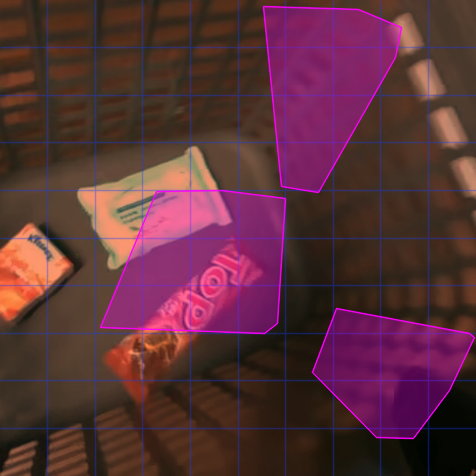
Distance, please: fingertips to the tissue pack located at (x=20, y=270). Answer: 299 mm.
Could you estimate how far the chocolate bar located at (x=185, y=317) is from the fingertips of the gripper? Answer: 303 mm.
